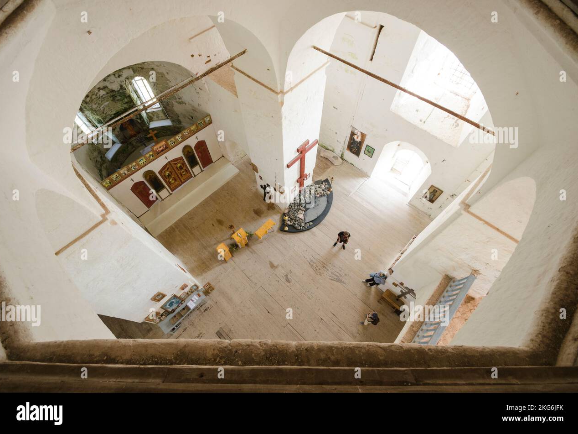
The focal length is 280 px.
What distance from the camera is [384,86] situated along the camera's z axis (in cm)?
750

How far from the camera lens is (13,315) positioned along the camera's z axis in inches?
66.0

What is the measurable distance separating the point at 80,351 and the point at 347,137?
9.55 m

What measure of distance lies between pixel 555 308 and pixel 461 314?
4.50m

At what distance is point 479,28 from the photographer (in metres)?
3.20

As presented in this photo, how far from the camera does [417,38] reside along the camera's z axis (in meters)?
6.21

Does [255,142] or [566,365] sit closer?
[566,365]

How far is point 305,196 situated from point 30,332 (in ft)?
27.0

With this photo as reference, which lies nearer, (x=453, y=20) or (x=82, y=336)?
(x=82, y=336)

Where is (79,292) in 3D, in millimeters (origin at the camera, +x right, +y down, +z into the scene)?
(-2254, 814, 2999)

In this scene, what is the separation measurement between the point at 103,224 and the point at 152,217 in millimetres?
5354

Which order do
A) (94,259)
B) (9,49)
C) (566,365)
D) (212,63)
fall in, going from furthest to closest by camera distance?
(212,63)
(94,259)
(9,49)
(566,365)

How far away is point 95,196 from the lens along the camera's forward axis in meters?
4.35

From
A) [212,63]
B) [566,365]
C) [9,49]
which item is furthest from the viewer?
[212,63]

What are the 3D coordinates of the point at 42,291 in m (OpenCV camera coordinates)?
(-1.91, 0.58, 2.16)

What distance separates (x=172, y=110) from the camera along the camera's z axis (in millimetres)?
11219

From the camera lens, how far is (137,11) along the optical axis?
3583 mm

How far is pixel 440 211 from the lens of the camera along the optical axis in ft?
28.4

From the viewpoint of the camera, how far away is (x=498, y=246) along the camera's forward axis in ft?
15.1

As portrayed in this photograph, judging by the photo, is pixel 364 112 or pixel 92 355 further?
pixel 364 112

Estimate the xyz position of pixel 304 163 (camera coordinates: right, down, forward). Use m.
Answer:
(0.45, -1.57, 8.18)

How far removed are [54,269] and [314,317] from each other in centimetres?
599

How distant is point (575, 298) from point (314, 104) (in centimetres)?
638
